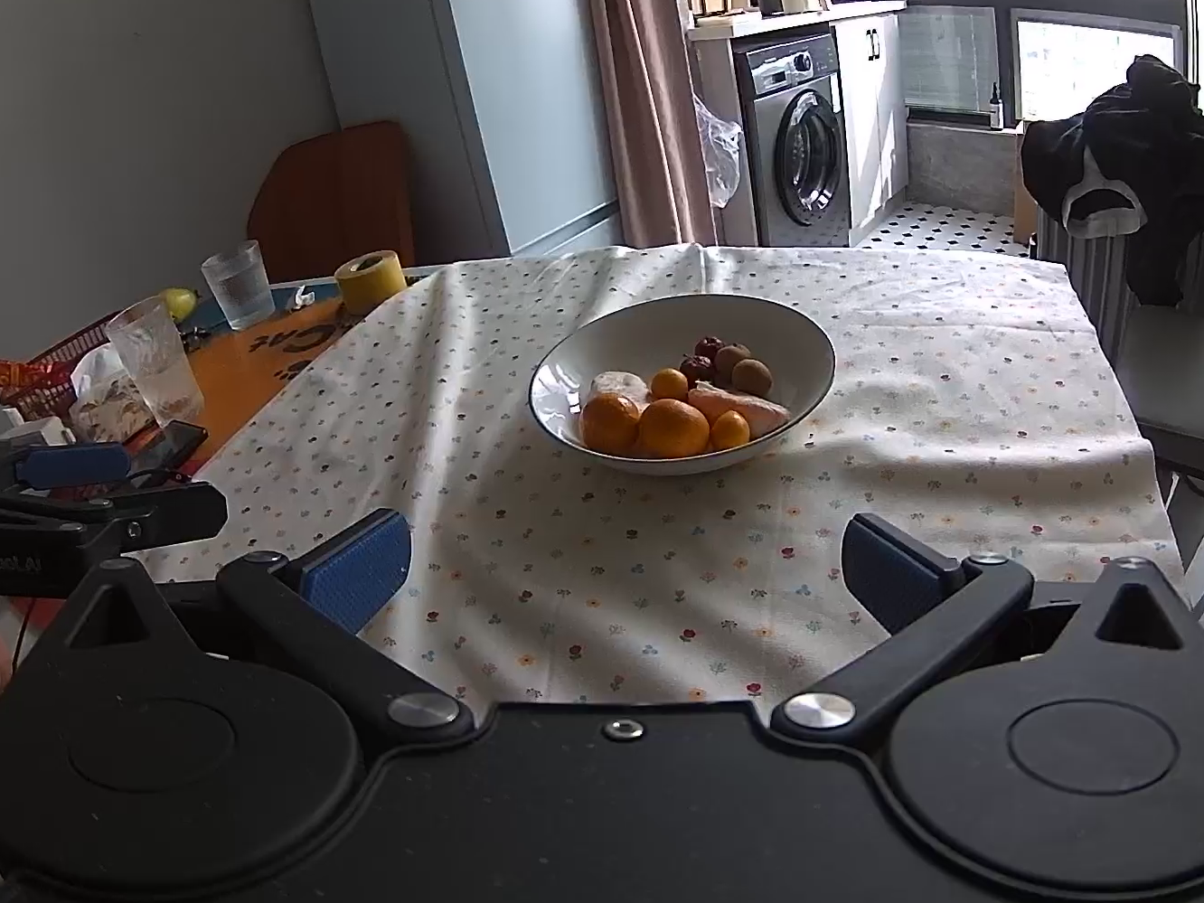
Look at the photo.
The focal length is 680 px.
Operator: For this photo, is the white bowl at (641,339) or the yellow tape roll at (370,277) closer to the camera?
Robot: white bowl
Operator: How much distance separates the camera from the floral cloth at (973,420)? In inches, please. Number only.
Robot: 15
